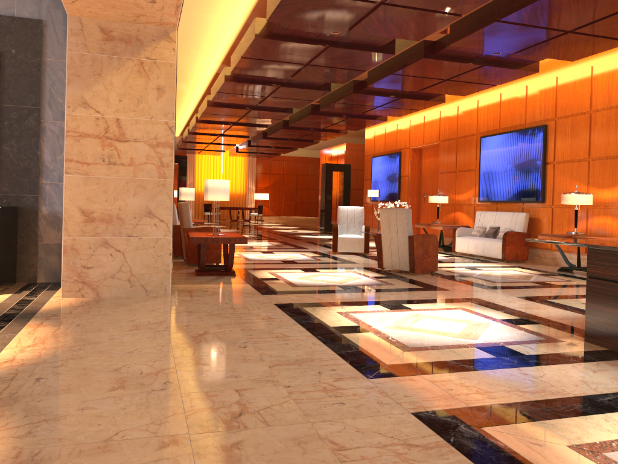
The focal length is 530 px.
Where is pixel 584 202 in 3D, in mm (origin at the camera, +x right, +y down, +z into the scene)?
(4257, -131, 8264)

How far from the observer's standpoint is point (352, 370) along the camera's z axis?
10.5ft

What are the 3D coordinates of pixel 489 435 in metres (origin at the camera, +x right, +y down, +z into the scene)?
(0.78, 0.97, 2.32)

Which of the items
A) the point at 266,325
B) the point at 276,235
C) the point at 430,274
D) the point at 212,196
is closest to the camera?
the point at 266,325

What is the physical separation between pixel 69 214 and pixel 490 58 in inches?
262

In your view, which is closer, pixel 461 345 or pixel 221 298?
pixel 461 345

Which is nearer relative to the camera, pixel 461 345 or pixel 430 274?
pixel 461 345

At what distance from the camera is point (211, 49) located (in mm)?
11285

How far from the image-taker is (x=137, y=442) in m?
2.15

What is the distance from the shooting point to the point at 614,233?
27.8ft

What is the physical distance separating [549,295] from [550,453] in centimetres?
447

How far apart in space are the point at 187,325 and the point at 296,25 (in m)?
4.33

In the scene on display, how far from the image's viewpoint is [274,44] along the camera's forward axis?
7753 millimetres

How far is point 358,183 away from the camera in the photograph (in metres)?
21.9

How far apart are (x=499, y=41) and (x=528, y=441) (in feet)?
20.6

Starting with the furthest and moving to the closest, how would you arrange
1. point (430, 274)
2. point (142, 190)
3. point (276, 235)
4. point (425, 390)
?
point (276, 235) > point (430, 274) > point (142, 190) > point (425, 390)

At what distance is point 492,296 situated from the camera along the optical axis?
236 inches

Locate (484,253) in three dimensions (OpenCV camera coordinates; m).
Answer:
(3.44, 0.84, 10.45)

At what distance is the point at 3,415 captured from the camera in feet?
7.79

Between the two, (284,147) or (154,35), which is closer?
(154,35)

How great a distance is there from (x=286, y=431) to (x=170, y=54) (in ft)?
14.0

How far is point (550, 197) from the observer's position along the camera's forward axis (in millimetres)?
9840

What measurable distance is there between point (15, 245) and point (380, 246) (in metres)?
4.84
